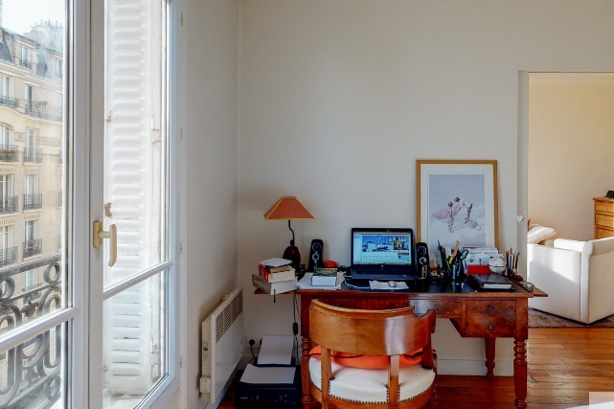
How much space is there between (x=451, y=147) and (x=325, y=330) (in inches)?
64.0

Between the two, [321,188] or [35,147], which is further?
[321,188]

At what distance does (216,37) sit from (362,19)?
1.01 metres

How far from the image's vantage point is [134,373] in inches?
74.5

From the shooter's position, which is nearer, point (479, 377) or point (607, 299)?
point (479, 377)

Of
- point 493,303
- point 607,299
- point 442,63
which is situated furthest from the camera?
point 607,299

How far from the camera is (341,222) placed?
10.5 ft

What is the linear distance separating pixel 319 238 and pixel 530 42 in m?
1.88

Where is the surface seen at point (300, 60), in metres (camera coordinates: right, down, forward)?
(-0.04, -0.95, 3.15)

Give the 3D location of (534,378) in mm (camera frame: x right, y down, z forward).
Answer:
(1456, 1104, 3042)

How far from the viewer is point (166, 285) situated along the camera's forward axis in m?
2.16

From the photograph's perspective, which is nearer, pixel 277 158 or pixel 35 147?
pixel 35 147

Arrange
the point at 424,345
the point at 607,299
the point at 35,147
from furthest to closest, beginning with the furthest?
the point at 607,299
the point at 424,345
the point at 35,147

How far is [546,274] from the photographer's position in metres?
4.39

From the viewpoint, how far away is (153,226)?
202 centimetres

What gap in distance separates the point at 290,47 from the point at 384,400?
2.20m

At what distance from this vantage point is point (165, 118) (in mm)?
2087

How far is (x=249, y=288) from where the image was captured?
3.30m

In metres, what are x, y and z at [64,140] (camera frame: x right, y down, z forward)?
(-0.68, -0.19, 1.42)

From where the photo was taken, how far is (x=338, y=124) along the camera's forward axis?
3.16 metres

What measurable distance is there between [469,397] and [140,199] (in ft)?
7.21

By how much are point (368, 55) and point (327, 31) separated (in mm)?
315

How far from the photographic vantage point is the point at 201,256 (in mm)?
2503
